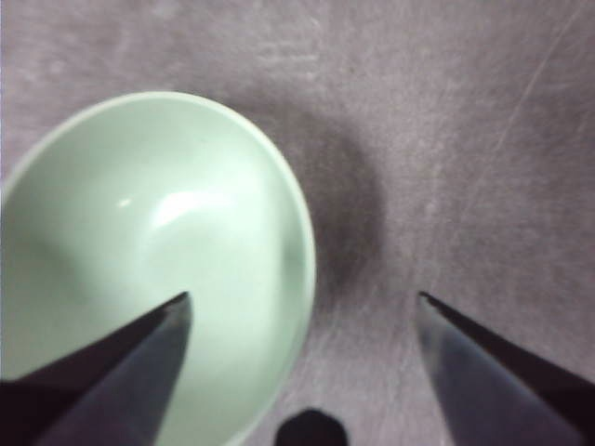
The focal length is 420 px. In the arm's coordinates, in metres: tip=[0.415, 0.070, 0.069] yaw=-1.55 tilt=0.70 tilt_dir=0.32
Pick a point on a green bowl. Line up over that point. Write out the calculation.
Green bowl: pixel (158, 195)
Where the gripper would land: (305, 302)
Error right in the picture ≈ -0.075 m
Error up in the picture ≈ 0.052 m
Picture right, in the arm's axes = (cos(yaw), sin(yaw)) = (cos(-1.55), sin(-1.55)) = (0.021, -1.000)
Picture up, in the arm's axes = (-sin(yaw), cos(yaw)) = (1.000, 0.021)
Move = error right · picture right + error up · picture up = -0.075 · (0.021, -1.000) + 0.052 · (1.000, 0.021) = (0.050, 0.076) m
Target = tip + move = (0.415, 0.070) + (0.050, 0.076) = (0.465, 0.146) m
Length of the move = √(0.050² + 0.076²) = 0.091 m
Lined up already (within 0.02 m)? 0.091 ≥ 0.02, so no
